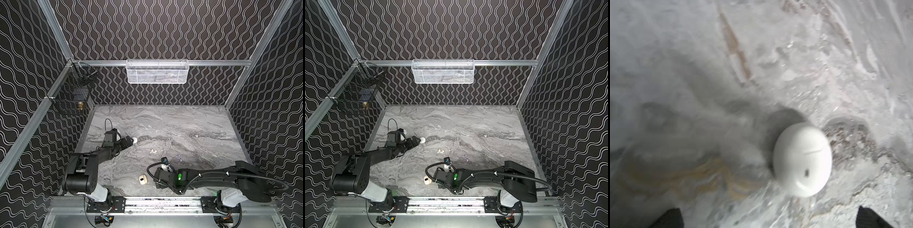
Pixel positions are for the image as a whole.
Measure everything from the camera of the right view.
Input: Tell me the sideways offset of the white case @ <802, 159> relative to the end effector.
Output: From here, 0.02 m to the right.
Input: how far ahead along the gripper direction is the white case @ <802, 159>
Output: Approx. 0.04 m.
